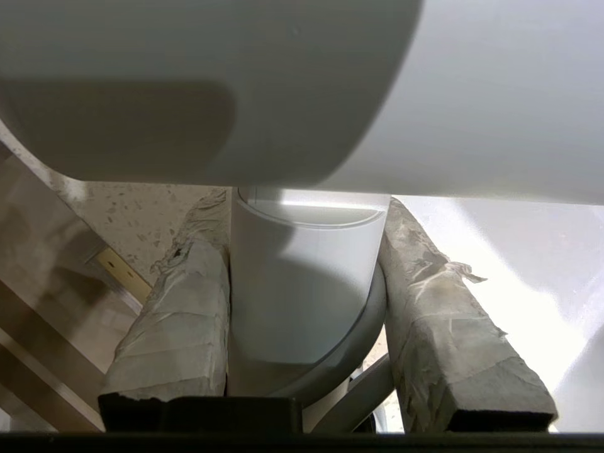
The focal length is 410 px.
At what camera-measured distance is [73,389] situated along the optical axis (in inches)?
25.52

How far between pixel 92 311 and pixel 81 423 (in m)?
0.195

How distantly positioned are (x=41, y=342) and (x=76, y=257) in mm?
157

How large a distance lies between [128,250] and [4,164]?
0.614 m

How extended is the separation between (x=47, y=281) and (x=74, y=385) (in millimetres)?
191

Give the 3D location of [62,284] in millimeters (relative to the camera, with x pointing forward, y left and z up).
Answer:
(706, 440, -107)

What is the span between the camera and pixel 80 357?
2.350 feet

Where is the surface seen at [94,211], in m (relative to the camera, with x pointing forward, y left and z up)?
(0.224, 0.120, 0.009)

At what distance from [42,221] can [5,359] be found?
0.239 m

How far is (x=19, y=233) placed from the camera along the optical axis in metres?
0.676

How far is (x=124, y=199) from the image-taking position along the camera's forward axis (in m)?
0.229

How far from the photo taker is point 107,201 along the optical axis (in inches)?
8.90

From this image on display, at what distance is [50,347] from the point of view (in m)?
0.670

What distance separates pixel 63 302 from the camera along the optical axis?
709 millimetres

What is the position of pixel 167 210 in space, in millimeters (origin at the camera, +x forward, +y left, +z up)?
(236, 80, 10)

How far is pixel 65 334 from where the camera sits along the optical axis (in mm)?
717

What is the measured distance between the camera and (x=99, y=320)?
73.1cm
